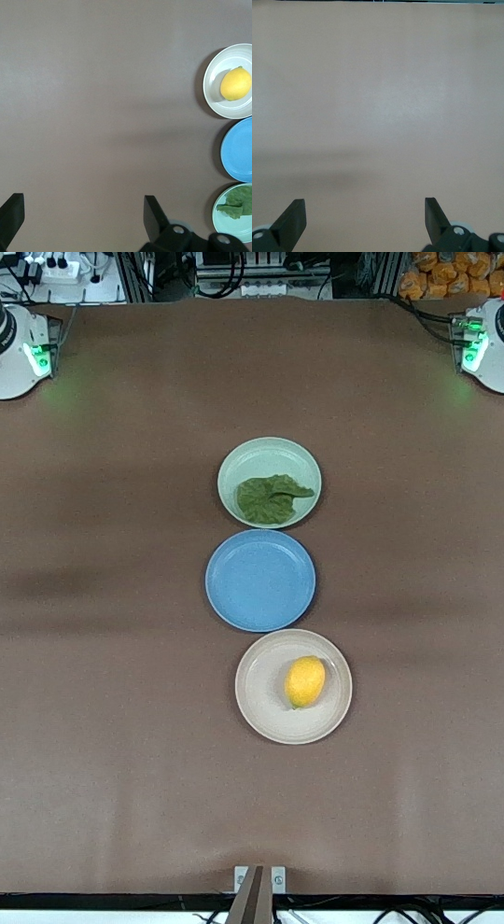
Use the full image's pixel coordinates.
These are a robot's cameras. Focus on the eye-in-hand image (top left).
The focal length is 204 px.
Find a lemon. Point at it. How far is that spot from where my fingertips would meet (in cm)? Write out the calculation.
Where the fingertips would meet: pixel (84, 205), depth: about 16.4 cm
Lemon: pixel (236, 84), depth: about 50.4 cm
Forward = object depth - fingertip depth = 50.4 - 16.4 = 34.0 cm
Right of the fingertips: about 35.7 cm
Down from the fingertips: about -17.2 cm
Distance = sqrt(forward^2 + right^2 + down^2) = sqrt(34.0^2 + 35.7^2 + (-17.2)^2) = 52.2 cm
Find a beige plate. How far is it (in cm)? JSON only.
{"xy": [214, 99], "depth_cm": 55.7}
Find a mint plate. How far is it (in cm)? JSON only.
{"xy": [223, 226], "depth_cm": 62.1}
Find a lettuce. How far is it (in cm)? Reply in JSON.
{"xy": [244, 201], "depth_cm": 60.6}
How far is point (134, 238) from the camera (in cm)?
63.4
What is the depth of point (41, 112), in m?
0.561
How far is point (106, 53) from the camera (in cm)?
54.0
